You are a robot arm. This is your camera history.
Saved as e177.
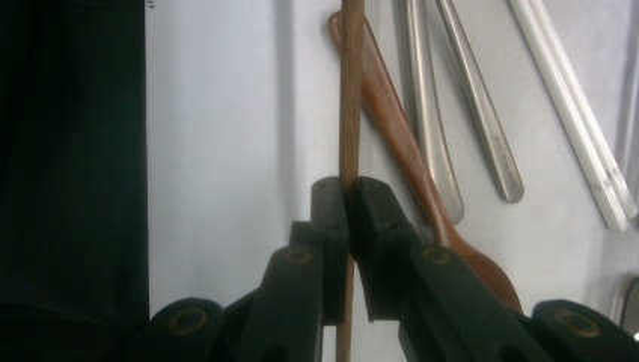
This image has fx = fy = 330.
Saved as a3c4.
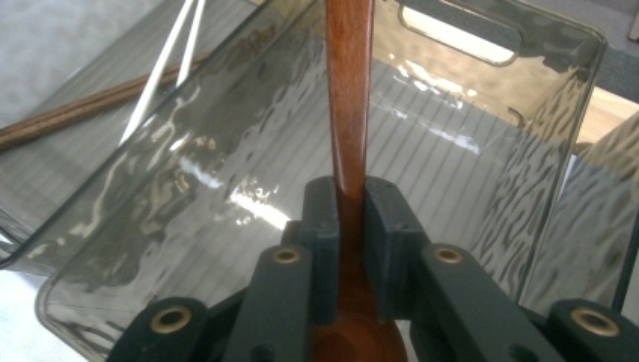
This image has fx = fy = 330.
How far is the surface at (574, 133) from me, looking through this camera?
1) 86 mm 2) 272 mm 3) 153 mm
3)
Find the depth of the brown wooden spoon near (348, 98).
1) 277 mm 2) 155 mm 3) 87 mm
3)
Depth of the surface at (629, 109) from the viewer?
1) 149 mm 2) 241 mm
2)
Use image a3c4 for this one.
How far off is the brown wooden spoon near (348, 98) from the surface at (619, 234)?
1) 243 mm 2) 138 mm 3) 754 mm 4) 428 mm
2)
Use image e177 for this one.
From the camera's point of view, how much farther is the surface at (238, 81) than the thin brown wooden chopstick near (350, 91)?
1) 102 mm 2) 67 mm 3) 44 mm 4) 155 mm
3)
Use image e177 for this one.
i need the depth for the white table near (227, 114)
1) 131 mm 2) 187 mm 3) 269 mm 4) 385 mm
1)
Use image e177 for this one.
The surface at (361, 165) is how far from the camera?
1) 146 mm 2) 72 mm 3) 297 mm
1)
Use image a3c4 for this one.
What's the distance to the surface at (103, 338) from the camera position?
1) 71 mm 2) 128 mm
2)
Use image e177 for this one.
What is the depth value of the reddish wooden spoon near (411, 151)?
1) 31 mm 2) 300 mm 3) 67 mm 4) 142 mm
4)
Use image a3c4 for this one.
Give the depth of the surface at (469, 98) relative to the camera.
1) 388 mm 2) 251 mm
2)
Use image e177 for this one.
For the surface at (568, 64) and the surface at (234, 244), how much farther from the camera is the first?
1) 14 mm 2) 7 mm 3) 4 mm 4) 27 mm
4)
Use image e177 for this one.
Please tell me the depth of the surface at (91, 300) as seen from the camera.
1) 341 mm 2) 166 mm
2)
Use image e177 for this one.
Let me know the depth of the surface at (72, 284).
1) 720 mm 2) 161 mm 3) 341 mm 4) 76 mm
2)
